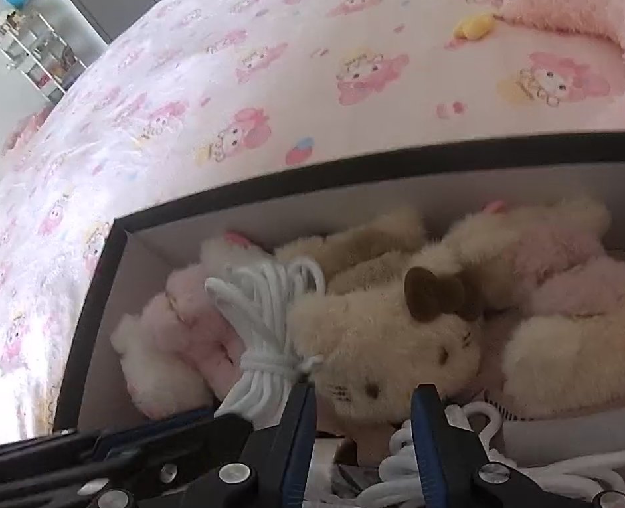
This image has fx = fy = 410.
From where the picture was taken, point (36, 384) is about 38.0 cm away.
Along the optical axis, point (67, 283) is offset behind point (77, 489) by 35.9 cm.
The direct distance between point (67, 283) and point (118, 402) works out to 29.6 cm.
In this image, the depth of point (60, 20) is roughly 205.1 cm.
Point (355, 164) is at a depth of 17.6 cm.
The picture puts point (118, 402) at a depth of 22.4 cm.
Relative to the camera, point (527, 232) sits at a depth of 14.0 cm.
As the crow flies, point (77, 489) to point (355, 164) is 16.1 cm.
